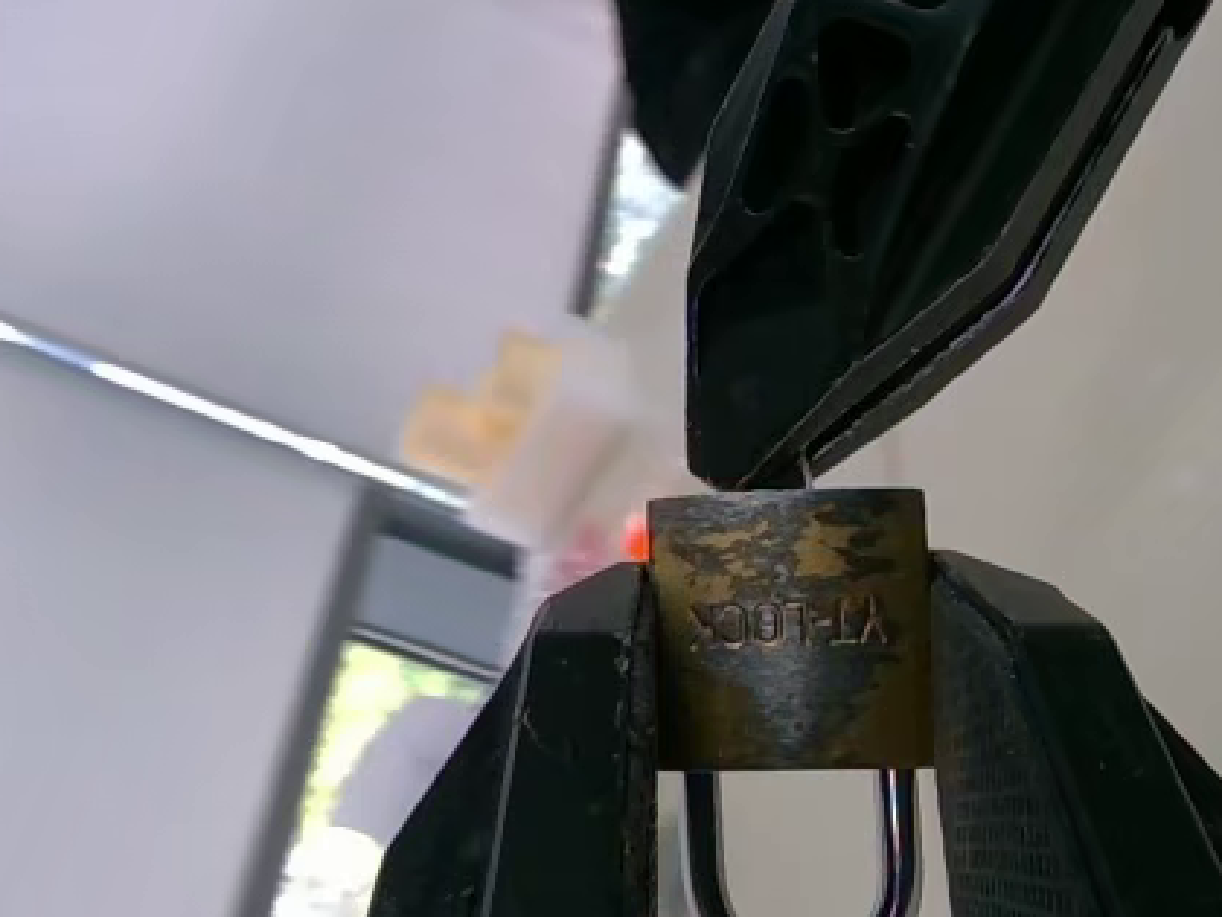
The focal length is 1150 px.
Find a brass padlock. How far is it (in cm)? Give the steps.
Pixel: (789, 589)
Edges: (787, 493), (795, 767)
Size in pixels = √((795 - 787)² + (767 - 493)²) = 274 px
True size ≈ 2.3 cm
Distance = focal length × true size / size in pixels = 1150 × 2.3 / 274 = 9.7 cm
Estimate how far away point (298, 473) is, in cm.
94.4
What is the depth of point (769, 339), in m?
0.102
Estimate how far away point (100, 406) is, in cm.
91.4
